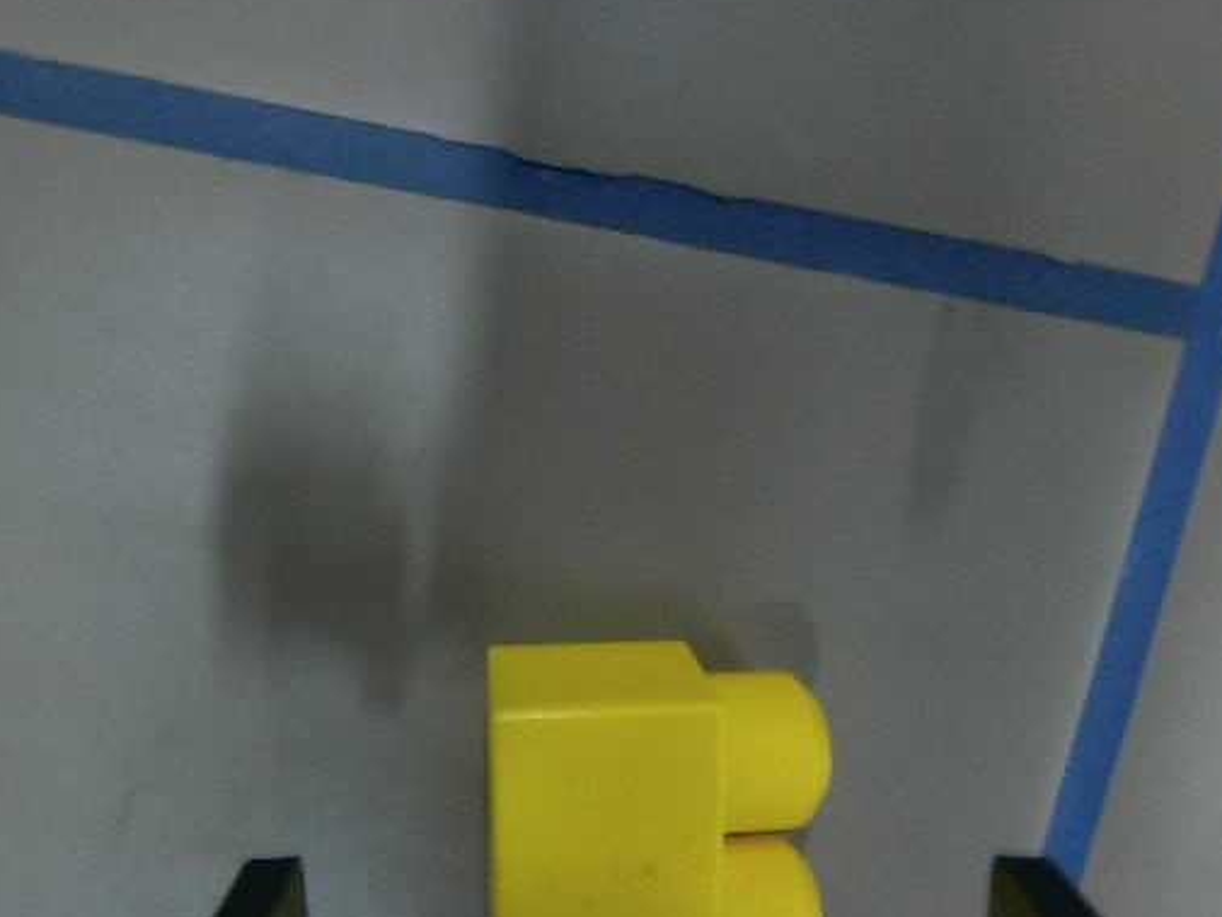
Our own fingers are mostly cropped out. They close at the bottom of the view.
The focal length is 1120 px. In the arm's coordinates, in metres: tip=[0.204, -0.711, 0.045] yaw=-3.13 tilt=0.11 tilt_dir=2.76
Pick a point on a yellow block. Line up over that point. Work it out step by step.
Yellow block: at (635, 915)
Going straight down, the gripper lands at: (632, 809)
Error right in the picture ≈ 0.001 m
Error up in the picture ≈ -0.019 m
Picture right, in the arm's axes = (cos(yaw), sin(yaw)) = (cos(-3.13), sin(-3.13)) = (-1.000, -0.012)
Picture up, in the arm's axes = (-sin(yaw), cos(yaw)) = (0.012, -1.000)
Move = error right · picture right + error up · picture up = 0.001 · (-1.000, -0.012) + (-0.019) · (0.012, -1.000) = (-0.001, 0.019) m
Target = tip + move = (0.204, -0.711) + (-0.001, 0.019) = (0.203, -0.692) m
Length of the move = √((-0.001)² + 0.019²) = 0.019 m
Lined up to begin with (within 0.02 m)? 0.019 < 0.02, so yes
